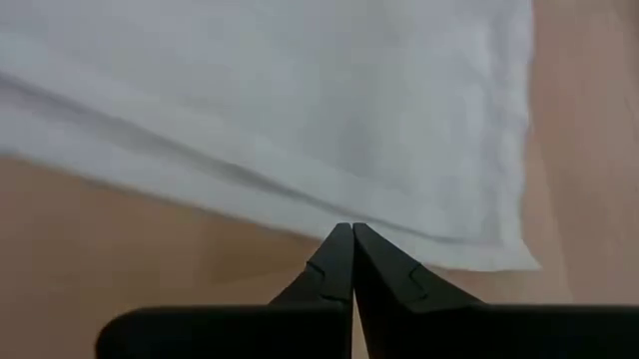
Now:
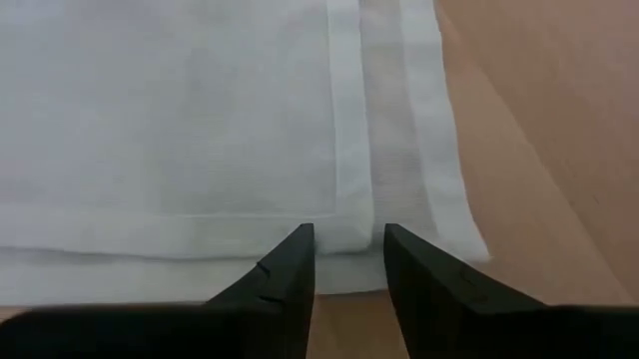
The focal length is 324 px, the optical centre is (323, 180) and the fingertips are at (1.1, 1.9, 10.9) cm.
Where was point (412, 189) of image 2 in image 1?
[489, 210]
